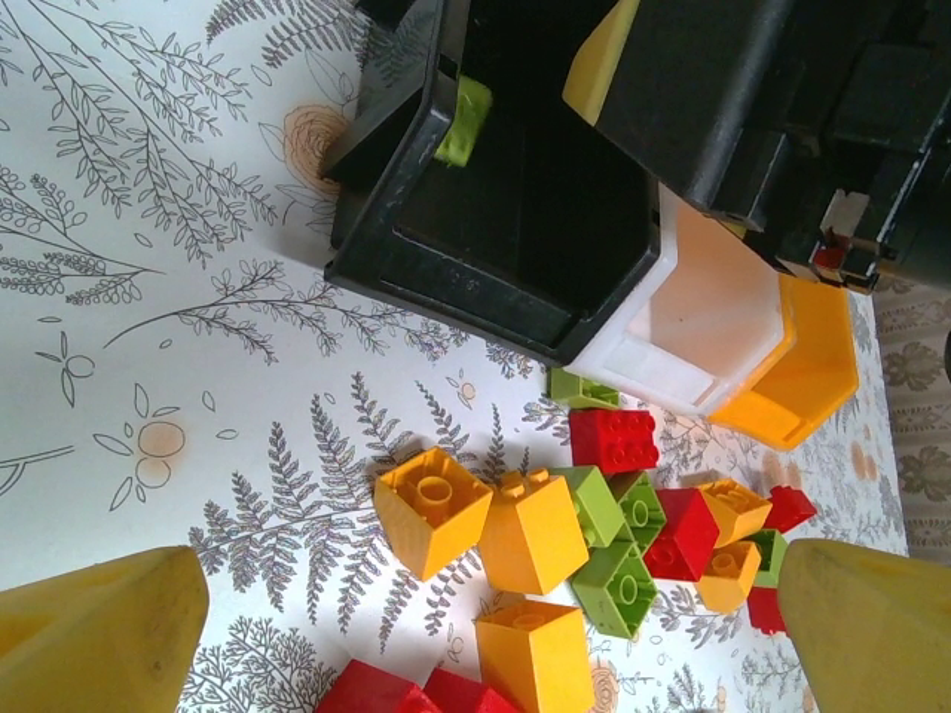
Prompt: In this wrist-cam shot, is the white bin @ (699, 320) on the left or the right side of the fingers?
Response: right

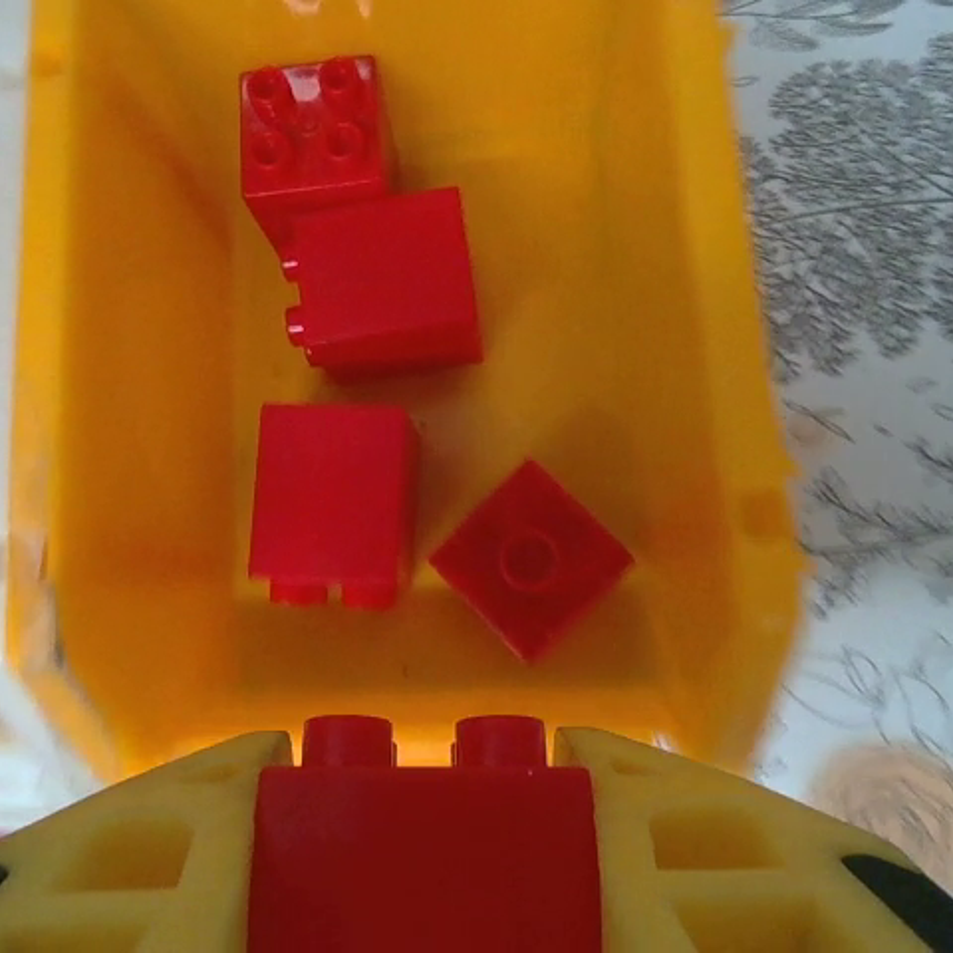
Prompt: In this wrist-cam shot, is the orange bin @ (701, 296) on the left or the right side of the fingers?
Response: right

